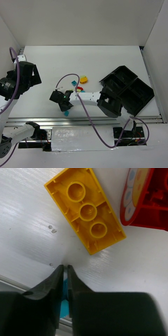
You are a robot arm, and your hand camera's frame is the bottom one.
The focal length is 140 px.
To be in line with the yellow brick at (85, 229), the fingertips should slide 17 mm to the right.
